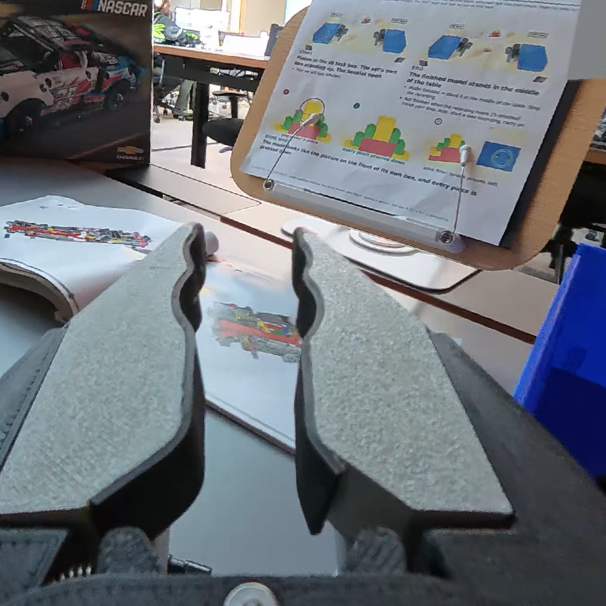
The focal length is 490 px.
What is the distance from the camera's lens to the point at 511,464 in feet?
0.246

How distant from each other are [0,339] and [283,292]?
23.8 cm

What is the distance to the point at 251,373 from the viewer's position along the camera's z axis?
343 millimetres

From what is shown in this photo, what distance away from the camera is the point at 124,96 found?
74.7cm

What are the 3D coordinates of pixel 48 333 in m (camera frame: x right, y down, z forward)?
(-0.049, 0.006, 0.088)

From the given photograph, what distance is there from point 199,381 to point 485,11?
21.14 inches

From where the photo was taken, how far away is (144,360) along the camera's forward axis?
0.085 m

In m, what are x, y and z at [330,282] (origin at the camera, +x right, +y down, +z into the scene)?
(0.005, -0.005, 0.110)

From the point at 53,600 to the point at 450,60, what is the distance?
0.543 m

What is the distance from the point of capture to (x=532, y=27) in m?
0.471

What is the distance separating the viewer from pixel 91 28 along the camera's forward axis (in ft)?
2.252

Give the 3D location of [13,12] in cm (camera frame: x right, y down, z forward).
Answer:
(-42.6, -42.4, 64.6)

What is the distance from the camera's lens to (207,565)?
221 millimetres

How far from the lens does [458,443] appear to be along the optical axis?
0.254 feet

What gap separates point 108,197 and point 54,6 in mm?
308

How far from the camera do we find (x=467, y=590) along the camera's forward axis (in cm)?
5.6
